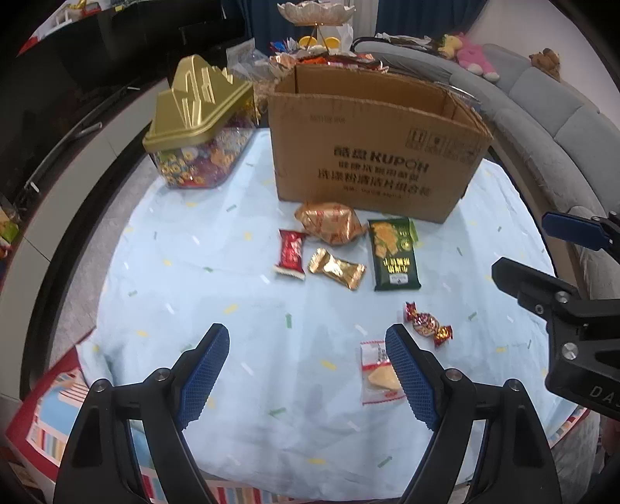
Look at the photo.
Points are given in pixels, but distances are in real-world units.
distance point <432, 264> to point <350, 322>: 5.0 inches
camera range to point <214, 285>: 9.9 inches
point <350, 322> observed depth: 9.1 inches
measured depth of point <432, 264>: 10.4 inches
point <276, 349> range from camera: 8.5 inches
point <446, 283> camera depth: 9.8 inches
depth of point <230, 364>: 8.2 inches
